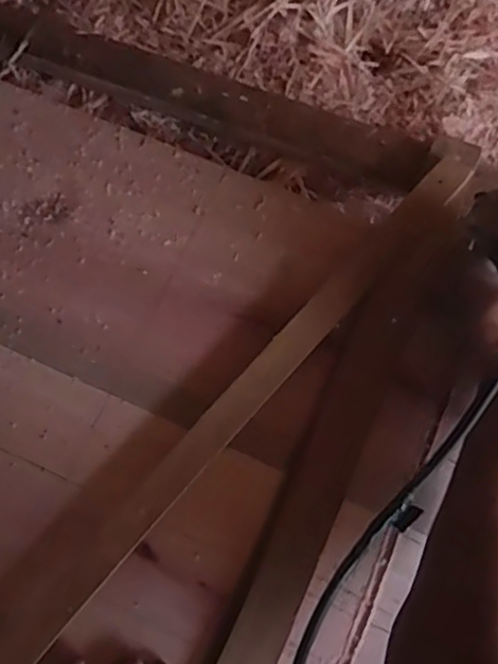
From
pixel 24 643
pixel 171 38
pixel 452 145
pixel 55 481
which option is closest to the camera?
pixel 24 643

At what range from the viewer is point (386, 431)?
51.0 cm

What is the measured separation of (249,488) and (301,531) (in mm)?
52

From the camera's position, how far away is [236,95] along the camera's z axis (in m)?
0.62

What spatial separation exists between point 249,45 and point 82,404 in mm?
370

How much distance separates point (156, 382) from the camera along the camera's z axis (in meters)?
0.53

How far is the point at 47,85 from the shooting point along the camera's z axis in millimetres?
647

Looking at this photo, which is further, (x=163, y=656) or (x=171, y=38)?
(x=171, y=38)

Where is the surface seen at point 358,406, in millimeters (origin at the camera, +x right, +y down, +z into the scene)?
(84, 58, 517)

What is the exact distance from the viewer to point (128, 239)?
0.57 meters

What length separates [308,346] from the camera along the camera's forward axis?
52.6 centimetres

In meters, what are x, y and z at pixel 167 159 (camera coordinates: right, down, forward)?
(-0.072, -0.151, 0.595)

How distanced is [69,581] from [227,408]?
17.0cm

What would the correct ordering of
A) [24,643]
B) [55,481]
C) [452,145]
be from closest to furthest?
[24,643] → [55,481] → [452,145]

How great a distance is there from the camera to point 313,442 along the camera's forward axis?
0.51m

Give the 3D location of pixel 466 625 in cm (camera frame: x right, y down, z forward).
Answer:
(12.4, 16.8, 37.9)

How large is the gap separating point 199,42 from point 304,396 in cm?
36.2

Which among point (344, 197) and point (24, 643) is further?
point (344, 197)

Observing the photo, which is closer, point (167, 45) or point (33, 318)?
point (33, 318)

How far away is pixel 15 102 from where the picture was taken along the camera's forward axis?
0.61 metres

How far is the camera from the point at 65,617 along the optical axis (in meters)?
0.45

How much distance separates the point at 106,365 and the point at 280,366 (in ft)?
0.46

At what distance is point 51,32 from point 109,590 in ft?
1.66
